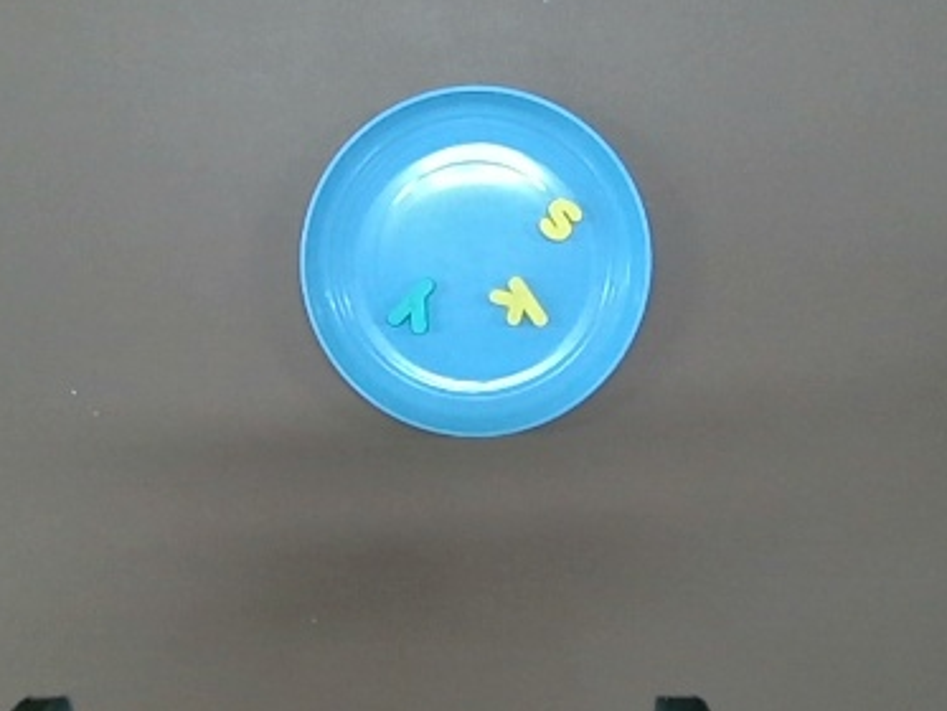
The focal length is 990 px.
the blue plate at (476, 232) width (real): 198 mm.
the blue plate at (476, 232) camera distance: 569 mm.
